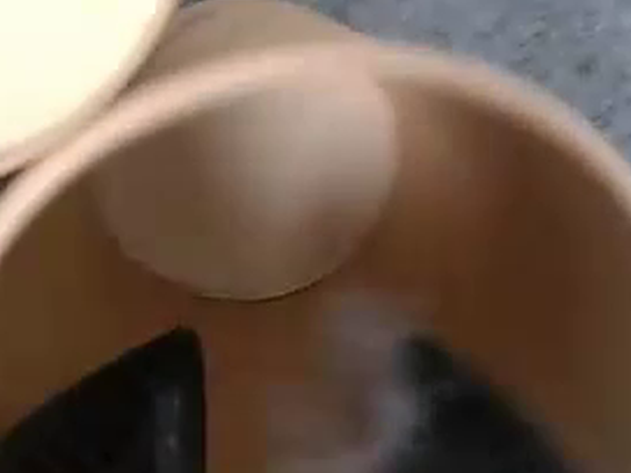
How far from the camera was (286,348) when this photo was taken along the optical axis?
17.6cm

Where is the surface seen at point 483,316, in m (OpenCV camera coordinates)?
(0.025, 0.012, 0.155)

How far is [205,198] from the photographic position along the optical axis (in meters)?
0.182

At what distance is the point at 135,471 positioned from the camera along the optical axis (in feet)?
0.355

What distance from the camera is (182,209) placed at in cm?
18.1

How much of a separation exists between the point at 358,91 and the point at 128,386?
0.085 metres

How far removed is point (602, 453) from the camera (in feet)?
0.392

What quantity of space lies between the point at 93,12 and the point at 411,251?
0.296 feet

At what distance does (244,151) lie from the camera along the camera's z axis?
18.3 cm

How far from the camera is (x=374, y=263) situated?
0.619 ft

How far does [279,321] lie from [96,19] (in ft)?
0.294

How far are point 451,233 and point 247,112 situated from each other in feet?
0.136

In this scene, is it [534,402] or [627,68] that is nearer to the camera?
[534,402]

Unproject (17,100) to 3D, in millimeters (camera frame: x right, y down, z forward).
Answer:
(-29, -13, 102)

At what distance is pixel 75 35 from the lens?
10.2cm

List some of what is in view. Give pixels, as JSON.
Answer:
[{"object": "open paper cup", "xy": [548, 270]}]
